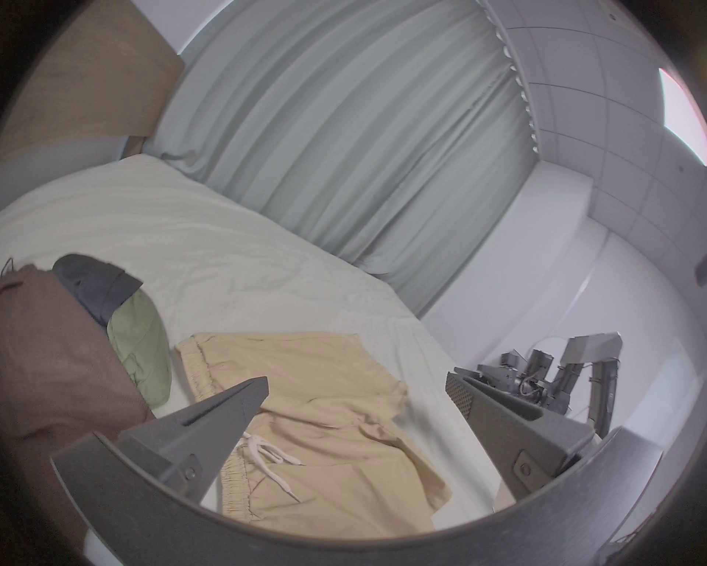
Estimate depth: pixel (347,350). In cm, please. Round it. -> Approx. 48 centimeters.
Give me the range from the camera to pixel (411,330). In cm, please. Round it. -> Approx. 104 centimeters.
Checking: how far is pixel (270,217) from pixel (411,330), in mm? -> Approx. 1045 millimeters.
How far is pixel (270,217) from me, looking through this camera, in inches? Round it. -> Approx. 41 inches.
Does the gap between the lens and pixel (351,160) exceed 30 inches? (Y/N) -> Y.
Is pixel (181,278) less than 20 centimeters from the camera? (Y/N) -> N.
